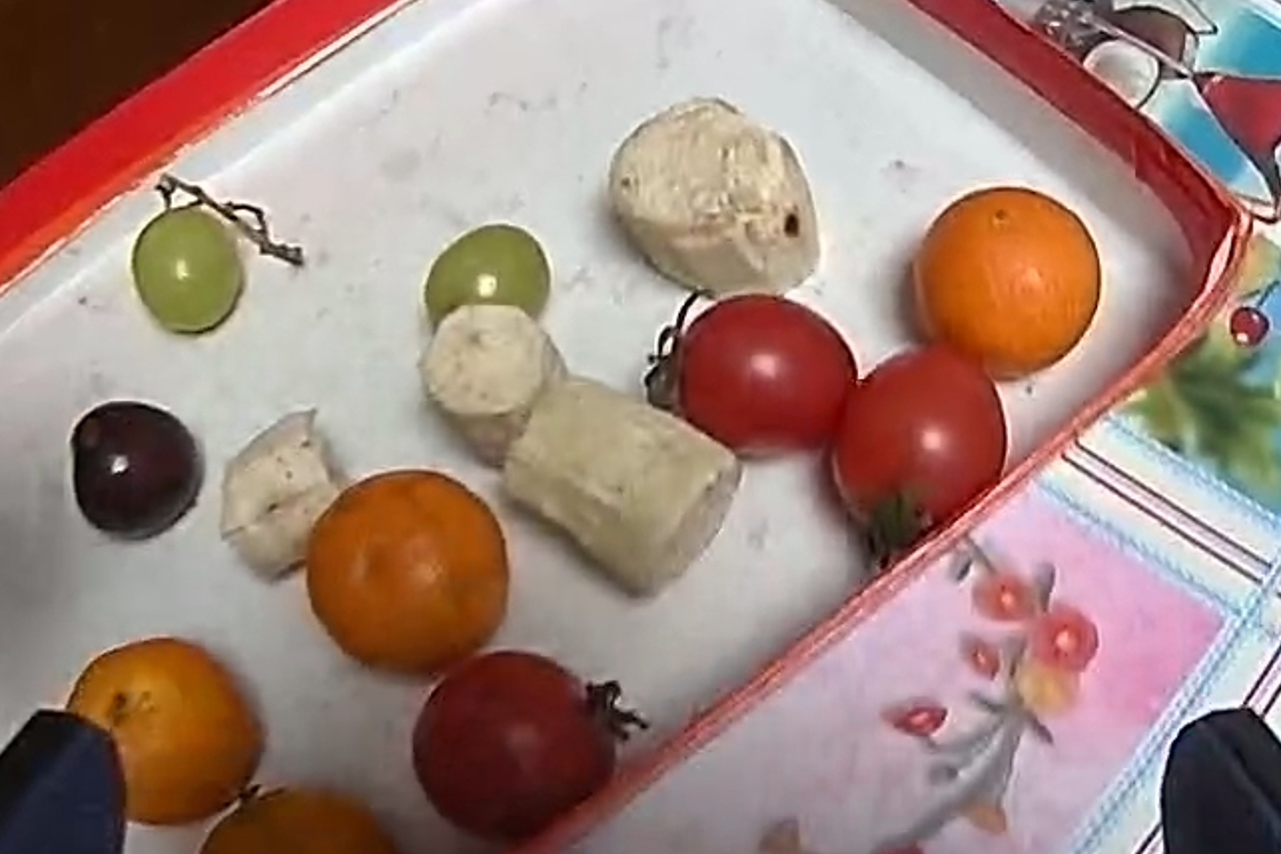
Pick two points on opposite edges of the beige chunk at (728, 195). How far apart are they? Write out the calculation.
Physical size ≈ 3.8 cm
Opposite edges: (611, 195), (811, 195)
Apparent size = 811 - 611 = 200 px
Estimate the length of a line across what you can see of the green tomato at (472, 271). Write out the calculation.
Physical size ≈ 2.5 cm
Opposite edges: (428, 273), (550, 268)
Apparent size = √((550 - 428)² + (273 - 268)²) = 122 px
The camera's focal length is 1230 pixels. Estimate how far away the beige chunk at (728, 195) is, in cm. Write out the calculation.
Depth = focal length × physical size / apparent size = 1230 × 3.8 / 200 = 23.4 cm
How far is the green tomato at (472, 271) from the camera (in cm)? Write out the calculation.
Depth = focal length × physical size / apparent size = 1230 × 2.5 / 122 = 25.2 cm
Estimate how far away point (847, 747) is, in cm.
20.1
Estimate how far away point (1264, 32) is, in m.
0.27
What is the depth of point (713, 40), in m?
0.29
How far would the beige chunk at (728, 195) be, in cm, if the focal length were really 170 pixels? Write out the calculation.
Depth = focal length × physical size / apparent size = 170 × 3.8 / 200 = 3.2 cm
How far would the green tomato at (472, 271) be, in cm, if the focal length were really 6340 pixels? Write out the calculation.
Depth = focal length × physical size / apparent size = 6340 × 2.5 / 122 = 129.9 cm
